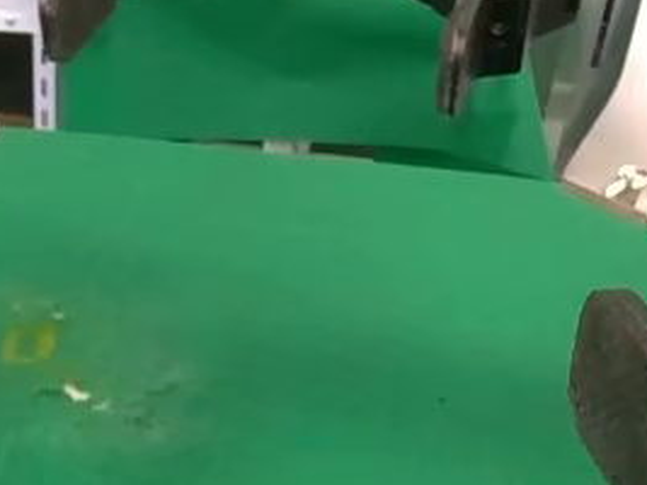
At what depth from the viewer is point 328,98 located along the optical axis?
4.526 feet

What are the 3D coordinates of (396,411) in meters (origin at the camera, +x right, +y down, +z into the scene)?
(0.039, 0.098, 0.627)

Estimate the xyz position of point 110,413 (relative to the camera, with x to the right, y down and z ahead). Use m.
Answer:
(-0.122, 0.097, 0.587)

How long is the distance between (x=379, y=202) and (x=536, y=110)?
0.562 m

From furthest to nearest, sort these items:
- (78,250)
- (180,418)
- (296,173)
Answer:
(296,173) > (78,250) > (180,418)

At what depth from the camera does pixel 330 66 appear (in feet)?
4.459

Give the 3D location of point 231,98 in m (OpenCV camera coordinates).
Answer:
(-0.125, -0.188, 1.382)

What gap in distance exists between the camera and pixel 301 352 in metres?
0.660

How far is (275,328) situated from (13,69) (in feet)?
7.233

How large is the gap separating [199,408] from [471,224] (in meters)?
0.308

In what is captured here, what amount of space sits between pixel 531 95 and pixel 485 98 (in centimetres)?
5.5

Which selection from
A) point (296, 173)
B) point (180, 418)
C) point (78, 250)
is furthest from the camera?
point (296, 173)

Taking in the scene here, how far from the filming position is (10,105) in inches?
98.01

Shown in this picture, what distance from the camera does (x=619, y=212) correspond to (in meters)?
0.873

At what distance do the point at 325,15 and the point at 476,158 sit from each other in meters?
0.257

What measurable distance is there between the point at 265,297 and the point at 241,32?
2.304 feet

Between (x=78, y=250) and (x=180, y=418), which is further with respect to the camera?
(x=78, y=250)

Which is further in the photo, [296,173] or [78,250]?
[296,173]

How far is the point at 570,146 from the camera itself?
1.970 m

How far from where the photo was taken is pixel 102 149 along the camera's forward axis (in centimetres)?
85.1

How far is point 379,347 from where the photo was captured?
0.679m

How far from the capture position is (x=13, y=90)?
8.408 ft
